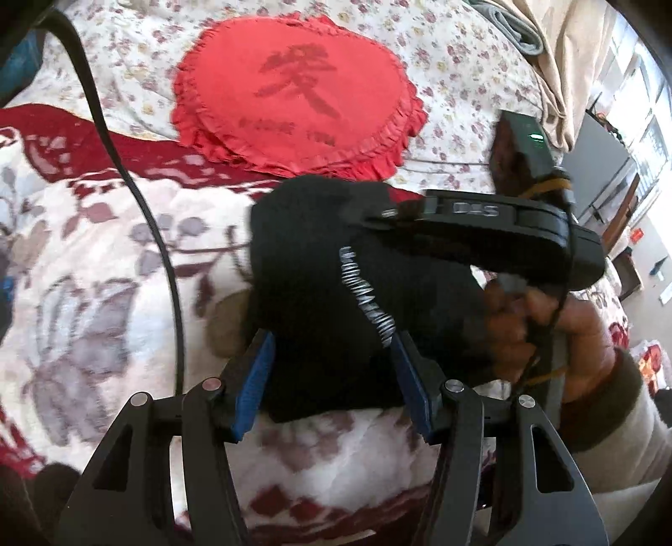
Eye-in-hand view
The distance between the camera and the surface at (452,148) comes out to 506 millimetres.
The vector from the surface at (259,57) to the surface at (231,341) has a length of 361 millimetres.
The straight-line distance between the surface at (228,305) and the surface at (397,103) is 397 millimetres.
